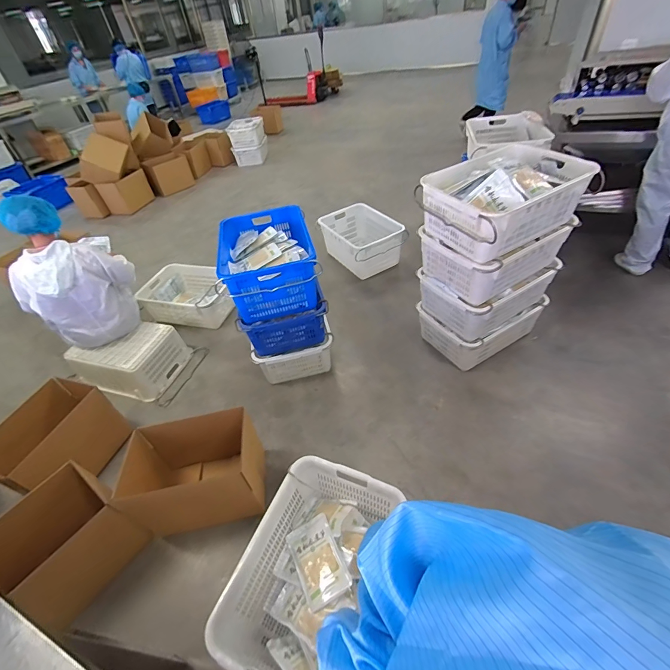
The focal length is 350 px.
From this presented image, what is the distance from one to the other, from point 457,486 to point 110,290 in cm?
200.9

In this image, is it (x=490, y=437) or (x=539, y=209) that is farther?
(x=490, y=437)

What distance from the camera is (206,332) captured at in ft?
8.009

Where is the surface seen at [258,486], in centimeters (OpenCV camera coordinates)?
(-30.8, 60.7, 139.4)

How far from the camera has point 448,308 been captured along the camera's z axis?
1.750 m

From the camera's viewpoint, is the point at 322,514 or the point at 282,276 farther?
the point at 282,276

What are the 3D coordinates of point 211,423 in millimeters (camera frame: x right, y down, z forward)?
(-575, 413, 1619)

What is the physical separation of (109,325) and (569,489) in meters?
2.442

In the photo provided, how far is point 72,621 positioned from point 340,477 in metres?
1.118

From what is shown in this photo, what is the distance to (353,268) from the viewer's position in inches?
108.03

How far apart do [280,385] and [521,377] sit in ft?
4.347

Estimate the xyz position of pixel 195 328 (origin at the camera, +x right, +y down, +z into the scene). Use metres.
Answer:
(-0.994, -0.045, 2.486)

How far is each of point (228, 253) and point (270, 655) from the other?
1.604 metres

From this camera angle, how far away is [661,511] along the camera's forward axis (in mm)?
1313

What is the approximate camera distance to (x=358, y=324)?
2265 mm

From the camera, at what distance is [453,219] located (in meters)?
1.410

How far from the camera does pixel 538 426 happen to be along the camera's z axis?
1.598 m

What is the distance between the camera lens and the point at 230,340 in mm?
2345

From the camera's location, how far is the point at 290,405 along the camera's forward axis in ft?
6.112

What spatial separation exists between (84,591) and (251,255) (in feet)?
4.981
